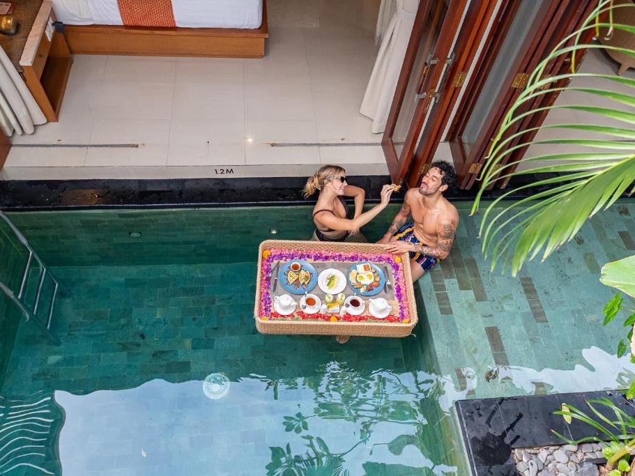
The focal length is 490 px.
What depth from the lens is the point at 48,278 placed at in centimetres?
406

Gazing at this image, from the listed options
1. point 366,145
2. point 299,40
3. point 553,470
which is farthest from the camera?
point 299,40

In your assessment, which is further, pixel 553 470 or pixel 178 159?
pixel 178 159

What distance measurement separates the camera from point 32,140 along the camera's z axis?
14.0ft

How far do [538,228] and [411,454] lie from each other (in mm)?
2703

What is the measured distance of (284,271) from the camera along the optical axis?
3.43 metres

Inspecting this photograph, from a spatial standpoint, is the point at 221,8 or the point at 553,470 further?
the point at 221,8

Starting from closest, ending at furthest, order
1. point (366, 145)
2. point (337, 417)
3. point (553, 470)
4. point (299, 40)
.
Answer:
point (553, 470) < point (337, 417) < point (366, 145) < point (299, 40)

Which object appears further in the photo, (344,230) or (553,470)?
(344,230)

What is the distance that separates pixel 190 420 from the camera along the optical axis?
3.63 meters

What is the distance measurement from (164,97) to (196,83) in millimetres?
376

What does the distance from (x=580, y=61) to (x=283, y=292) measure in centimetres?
266

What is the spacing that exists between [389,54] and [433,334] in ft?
8.05

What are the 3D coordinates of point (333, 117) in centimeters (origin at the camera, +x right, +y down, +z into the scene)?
(16, -122, 493)

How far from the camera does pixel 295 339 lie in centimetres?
405

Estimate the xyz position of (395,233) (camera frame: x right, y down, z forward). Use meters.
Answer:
(0.64, -0.03, 3.99)

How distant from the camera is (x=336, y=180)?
355cm

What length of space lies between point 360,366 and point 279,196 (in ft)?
5.12

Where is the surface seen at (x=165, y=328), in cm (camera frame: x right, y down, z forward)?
(-126, 75, 403)

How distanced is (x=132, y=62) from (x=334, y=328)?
3.76m

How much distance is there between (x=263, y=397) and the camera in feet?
12.3

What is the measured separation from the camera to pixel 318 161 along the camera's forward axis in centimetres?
448

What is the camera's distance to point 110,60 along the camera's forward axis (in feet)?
16.9
